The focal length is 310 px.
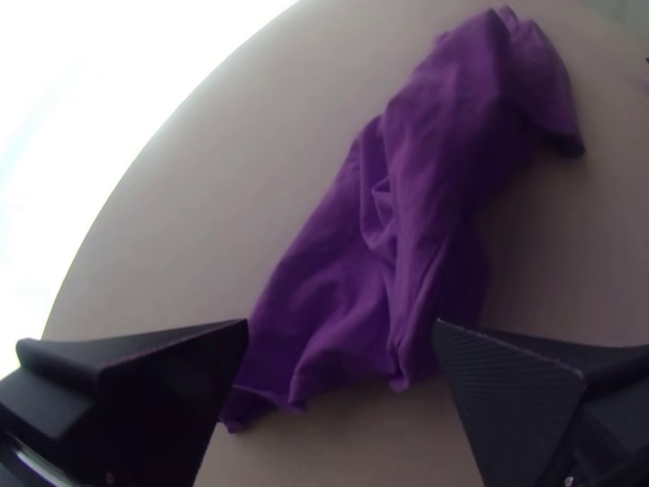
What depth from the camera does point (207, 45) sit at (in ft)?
1.640

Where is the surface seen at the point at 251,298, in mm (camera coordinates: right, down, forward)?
(-62, 47, 256)

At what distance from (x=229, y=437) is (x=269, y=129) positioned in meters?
0.311

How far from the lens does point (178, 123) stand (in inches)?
15.17

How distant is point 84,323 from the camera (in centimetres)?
30.2

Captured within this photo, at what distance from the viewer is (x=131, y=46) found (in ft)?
1.251

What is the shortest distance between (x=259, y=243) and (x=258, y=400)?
0.135 meters

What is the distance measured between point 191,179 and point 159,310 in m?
0.152

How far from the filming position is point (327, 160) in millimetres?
291

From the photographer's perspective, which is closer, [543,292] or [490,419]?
[490,419]

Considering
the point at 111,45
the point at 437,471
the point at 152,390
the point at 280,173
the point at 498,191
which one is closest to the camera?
the point at 152,390

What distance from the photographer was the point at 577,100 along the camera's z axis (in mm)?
252

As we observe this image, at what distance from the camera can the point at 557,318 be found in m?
0.187

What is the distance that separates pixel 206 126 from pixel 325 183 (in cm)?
19.9

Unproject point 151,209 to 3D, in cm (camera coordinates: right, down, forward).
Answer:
(-20.8, -4.1, 33.2)

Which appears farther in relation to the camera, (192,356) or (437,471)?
(437,471)

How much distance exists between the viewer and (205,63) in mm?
466

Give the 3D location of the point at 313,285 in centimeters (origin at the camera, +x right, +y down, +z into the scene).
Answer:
(-0.8, 2.9, 21.6)

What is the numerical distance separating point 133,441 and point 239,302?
8.47 inches

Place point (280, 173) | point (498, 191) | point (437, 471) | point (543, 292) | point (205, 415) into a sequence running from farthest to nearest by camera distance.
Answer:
1. point (280, 173)
2. point (498, 191)
3. point (543, 292)
4. point (437, 471)
5. point (205, 415)

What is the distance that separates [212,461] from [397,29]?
0.554 meters

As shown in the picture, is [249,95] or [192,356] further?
[249,95]

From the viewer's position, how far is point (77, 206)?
428 mm
